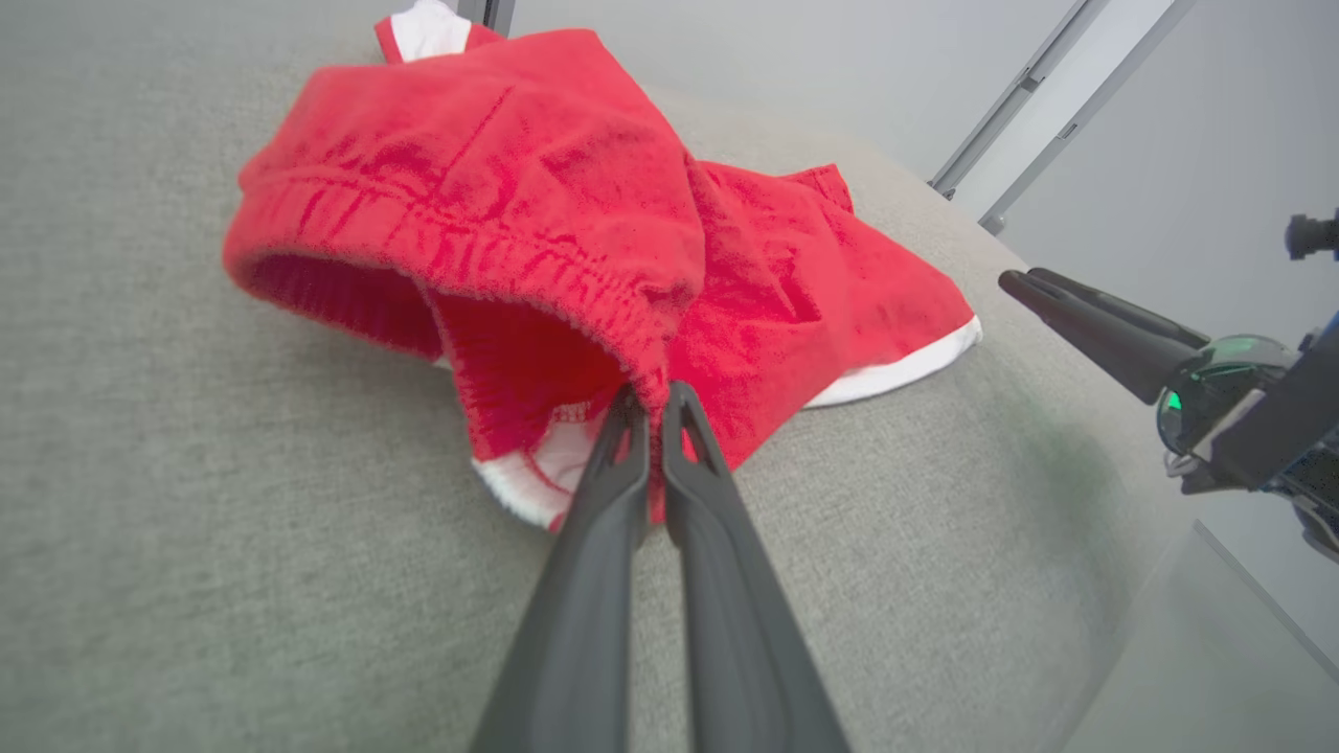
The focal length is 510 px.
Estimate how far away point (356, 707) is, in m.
0.096
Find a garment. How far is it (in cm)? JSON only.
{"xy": [504, 275], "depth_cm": 8.9}
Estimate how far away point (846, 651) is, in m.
0.149
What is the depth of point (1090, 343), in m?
0.221
